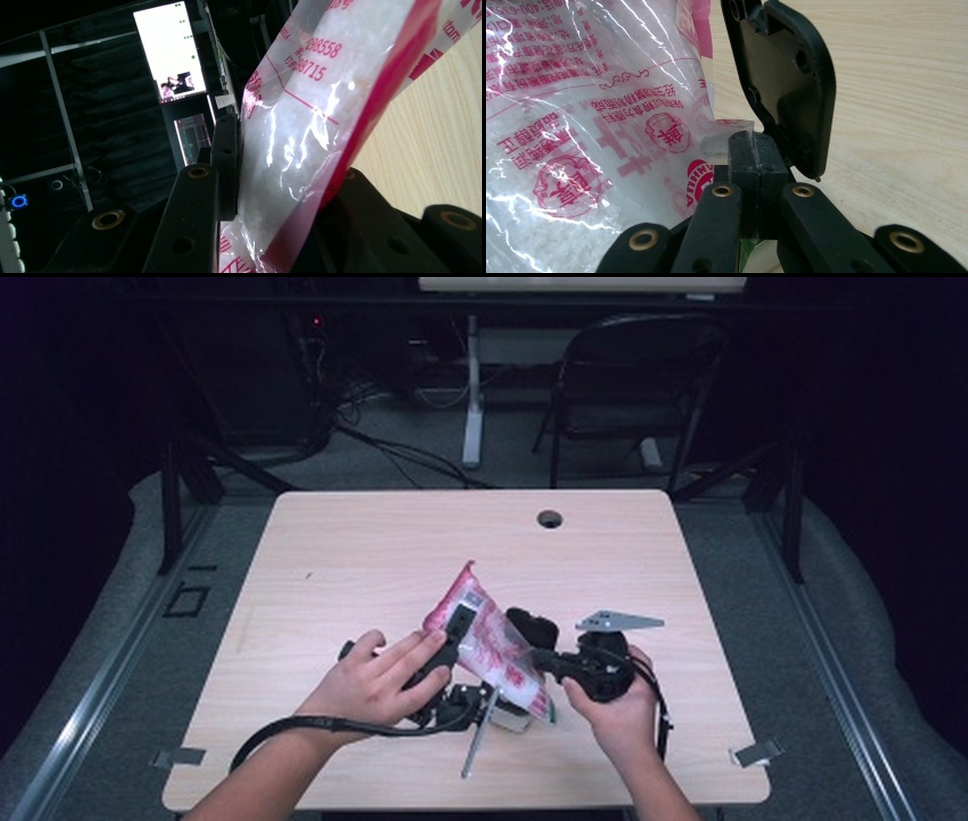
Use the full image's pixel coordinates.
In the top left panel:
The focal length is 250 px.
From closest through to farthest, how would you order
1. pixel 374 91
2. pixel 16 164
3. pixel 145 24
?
pixel 374 91
pixel 145 24
pixel 16 164

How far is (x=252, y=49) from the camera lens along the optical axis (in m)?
1.217

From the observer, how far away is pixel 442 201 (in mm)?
279

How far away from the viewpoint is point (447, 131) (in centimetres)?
25.0

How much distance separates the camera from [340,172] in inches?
2.49

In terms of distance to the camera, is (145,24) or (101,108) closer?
(145,24)

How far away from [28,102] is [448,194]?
3.307m

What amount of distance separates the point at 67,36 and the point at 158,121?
134.0 centimetres

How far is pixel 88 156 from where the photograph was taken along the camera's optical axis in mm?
2470

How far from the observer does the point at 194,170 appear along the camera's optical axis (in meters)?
0.079

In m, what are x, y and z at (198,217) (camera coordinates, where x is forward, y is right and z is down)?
(0.058, -0.010, 0.019)

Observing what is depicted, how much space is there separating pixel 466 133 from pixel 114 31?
299.8 cm

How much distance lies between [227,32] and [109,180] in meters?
2.017

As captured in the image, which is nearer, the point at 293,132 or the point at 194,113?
the point at 293,132

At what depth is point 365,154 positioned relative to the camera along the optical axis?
0.413 m

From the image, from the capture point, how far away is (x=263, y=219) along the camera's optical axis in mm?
80

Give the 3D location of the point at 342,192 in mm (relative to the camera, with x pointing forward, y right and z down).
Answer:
(69, 29, 16)

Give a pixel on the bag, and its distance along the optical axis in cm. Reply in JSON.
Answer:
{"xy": [307, 131], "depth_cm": 6.9}
